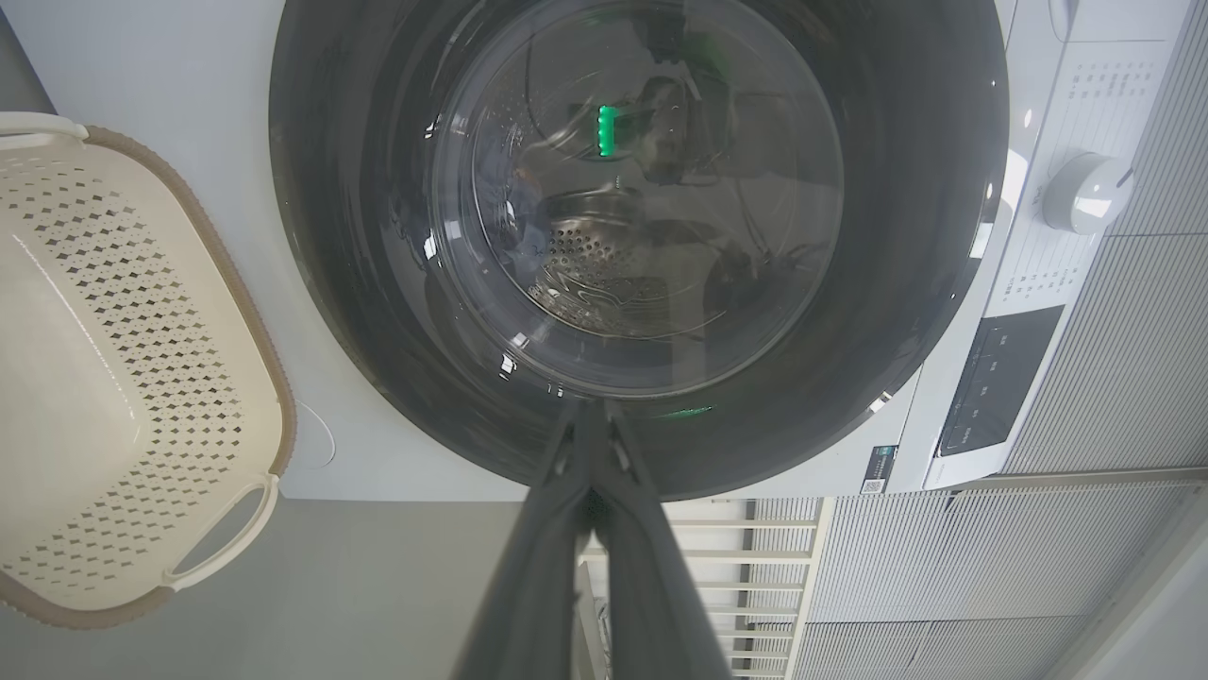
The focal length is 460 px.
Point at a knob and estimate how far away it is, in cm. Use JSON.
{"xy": [1088, 192], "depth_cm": 28.6}
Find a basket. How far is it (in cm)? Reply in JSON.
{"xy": [148, 404], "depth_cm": 38.5}
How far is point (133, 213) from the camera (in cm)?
32.2
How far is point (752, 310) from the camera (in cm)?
35.2
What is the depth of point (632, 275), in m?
0.363
